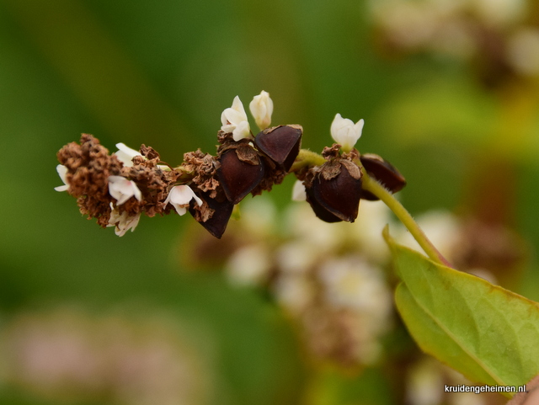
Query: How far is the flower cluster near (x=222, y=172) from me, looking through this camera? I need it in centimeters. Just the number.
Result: 9.4
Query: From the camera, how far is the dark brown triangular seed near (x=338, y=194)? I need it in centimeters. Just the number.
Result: 9.3
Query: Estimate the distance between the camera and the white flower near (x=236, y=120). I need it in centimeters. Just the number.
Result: 9.7
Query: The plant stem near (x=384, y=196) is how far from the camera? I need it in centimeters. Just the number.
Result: 9.6
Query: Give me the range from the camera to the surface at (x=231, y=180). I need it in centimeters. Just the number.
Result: 9.3
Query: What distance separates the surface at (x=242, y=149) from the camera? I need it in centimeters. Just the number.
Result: 9.5
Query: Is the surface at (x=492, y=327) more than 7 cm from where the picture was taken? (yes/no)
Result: yes
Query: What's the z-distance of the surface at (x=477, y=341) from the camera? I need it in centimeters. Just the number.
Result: 9.7
